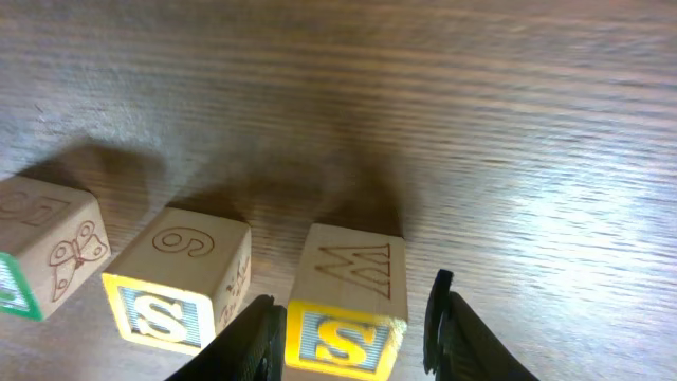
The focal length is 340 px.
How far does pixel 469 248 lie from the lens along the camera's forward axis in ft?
0.349

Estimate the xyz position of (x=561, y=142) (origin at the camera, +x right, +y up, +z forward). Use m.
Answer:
(0.056, 0.012, 0.085)

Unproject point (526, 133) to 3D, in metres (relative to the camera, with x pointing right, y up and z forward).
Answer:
(0.048, 0.014, 0.085)

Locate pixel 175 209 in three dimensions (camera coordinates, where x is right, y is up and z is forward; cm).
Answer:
(-5.3, -0.6, 11.3)

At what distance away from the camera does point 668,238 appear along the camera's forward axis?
96 mm

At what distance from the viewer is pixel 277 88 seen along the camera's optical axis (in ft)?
0.287

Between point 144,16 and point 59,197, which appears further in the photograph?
point 59,197

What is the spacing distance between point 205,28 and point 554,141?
90 mm

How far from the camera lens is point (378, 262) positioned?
0.098m

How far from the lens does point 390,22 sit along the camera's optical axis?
0.249ft

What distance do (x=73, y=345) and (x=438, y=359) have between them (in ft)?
0.620

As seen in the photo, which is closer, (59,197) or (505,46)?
(505,46)

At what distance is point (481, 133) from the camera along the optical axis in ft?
0.285

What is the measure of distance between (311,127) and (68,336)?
0.574 ft

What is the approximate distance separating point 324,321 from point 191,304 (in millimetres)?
36

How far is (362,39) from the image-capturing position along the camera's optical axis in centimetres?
7.9

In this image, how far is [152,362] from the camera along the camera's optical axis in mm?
174

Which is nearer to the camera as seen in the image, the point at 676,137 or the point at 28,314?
the point at 676,137

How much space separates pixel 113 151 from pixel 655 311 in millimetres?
180

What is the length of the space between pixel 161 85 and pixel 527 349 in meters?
0.153

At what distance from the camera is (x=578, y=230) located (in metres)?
0.098
